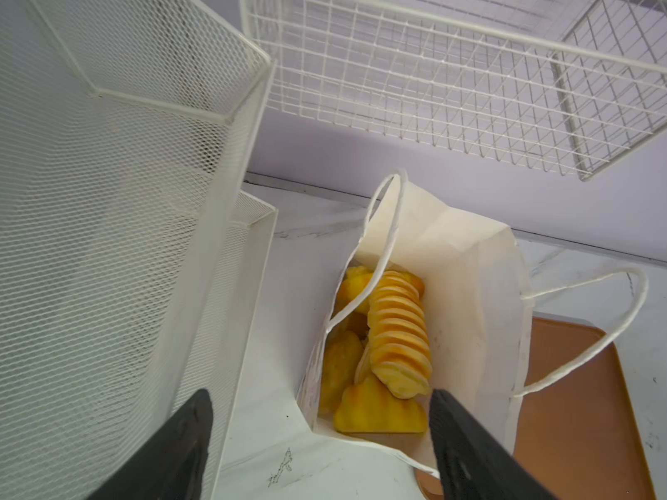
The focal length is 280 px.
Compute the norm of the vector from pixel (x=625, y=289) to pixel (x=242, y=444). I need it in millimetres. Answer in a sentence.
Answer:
The distance of pixel (x=625, y=289) from pixel (x=242, y=444) is about 765mm.
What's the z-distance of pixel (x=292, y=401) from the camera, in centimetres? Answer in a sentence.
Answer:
In this image, the depth of pixel (x=292, y=401) is roughly 42.0cm.
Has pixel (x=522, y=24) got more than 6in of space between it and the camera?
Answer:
Yes.
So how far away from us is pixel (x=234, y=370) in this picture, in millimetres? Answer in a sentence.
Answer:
Pixel (x=234, y=370) is at a depth of 262mm.
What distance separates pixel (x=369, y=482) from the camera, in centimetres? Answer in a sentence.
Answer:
The range from the camera to pixel (x=369, y=482) is 40.1cm.
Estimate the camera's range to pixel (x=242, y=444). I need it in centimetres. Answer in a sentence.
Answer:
Pixel (x=242, y=444) has a depth from the camera of 39.1cm.
